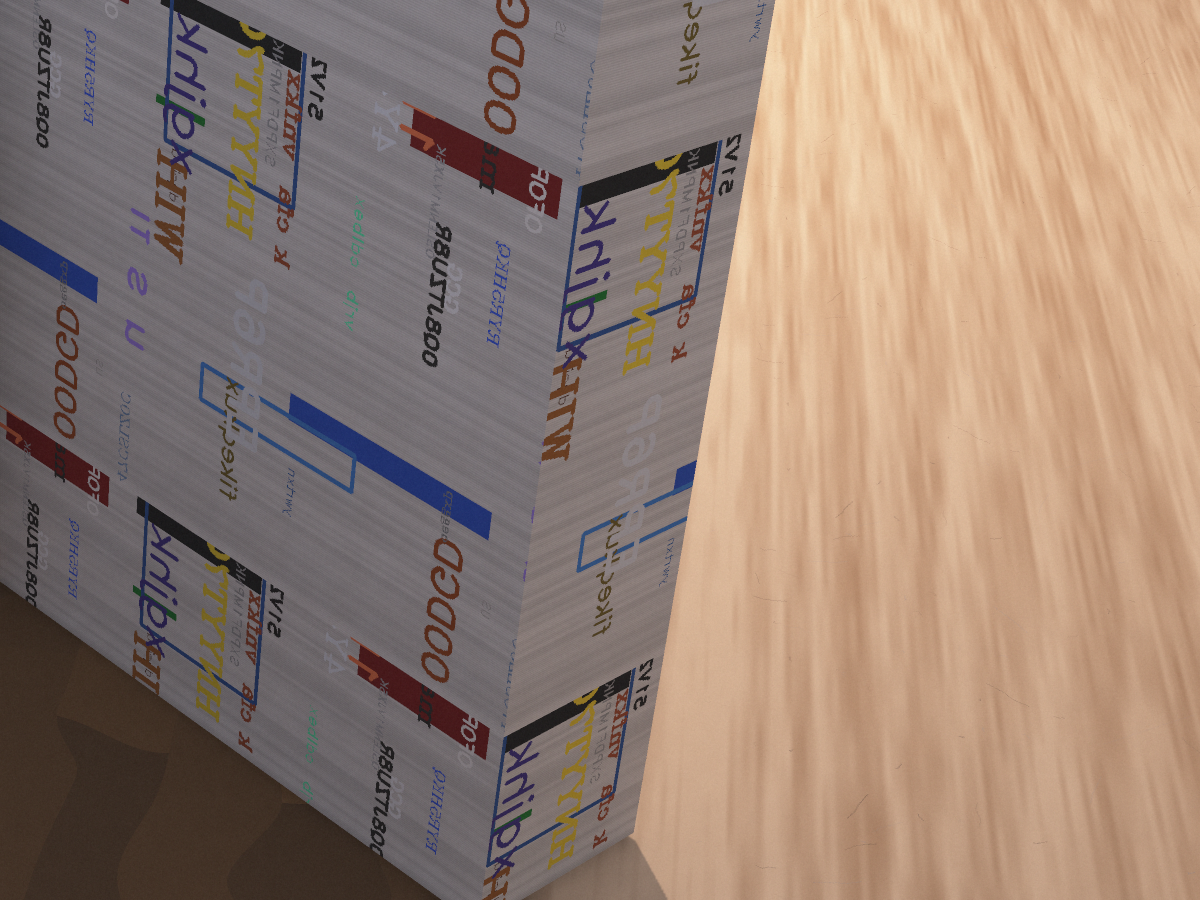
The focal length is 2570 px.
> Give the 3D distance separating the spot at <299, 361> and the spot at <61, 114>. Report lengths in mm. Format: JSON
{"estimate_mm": 93}
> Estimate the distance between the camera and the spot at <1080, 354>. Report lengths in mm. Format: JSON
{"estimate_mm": 921}
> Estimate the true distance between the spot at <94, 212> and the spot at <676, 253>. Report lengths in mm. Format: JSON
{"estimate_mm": 160}
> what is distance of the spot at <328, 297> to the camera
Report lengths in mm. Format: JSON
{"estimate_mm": 576}
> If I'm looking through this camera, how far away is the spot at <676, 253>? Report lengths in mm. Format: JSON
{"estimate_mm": 550}
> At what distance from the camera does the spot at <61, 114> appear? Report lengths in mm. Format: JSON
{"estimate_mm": 623}
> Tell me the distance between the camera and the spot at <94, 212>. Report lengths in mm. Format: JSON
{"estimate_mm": 626}
